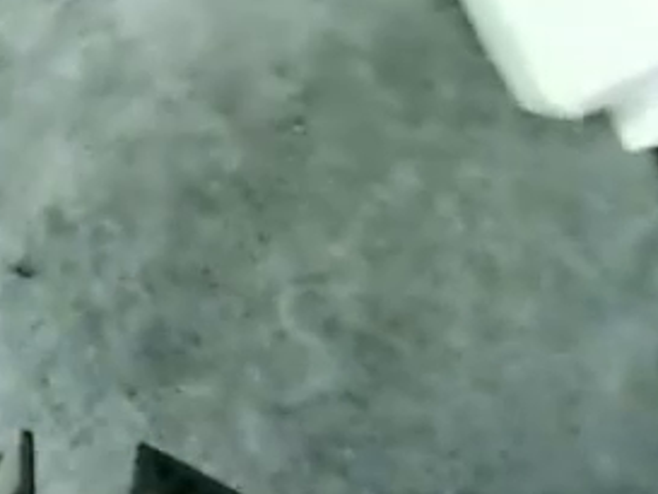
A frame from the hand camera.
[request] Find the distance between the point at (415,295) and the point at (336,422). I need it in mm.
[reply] 19 mm.
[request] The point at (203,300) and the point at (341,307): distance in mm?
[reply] 18 mm.
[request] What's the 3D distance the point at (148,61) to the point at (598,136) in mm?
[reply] 57 mm.
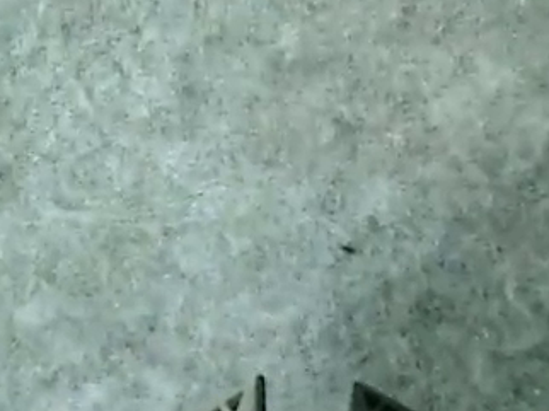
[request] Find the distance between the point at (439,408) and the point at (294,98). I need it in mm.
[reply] 76 mm.
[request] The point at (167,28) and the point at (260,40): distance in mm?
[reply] 23 mm.
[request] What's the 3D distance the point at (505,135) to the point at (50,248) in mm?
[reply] 106 mm.
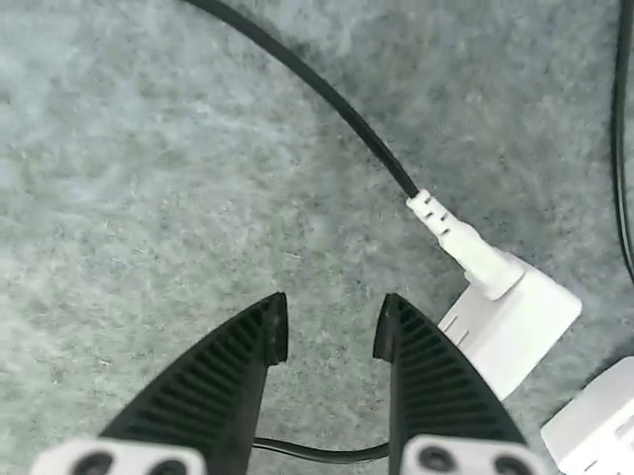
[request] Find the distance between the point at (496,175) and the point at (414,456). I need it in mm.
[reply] 103 mm.
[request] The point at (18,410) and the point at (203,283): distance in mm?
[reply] 101 mm.
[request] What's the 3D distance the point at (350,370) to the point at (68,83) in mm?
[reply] 140 mm.
